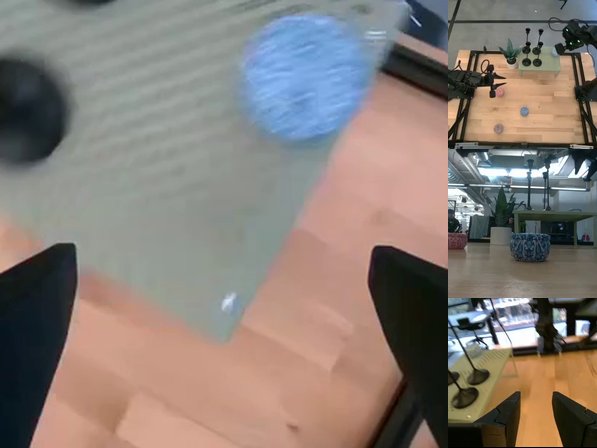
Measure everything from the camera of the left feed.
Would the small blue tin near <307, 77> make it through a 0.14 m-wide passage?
yes
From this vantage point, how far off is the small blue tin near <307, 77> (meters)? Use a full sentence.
The range from the camera to the small blue tin near <307, 77> is 0.229 m.
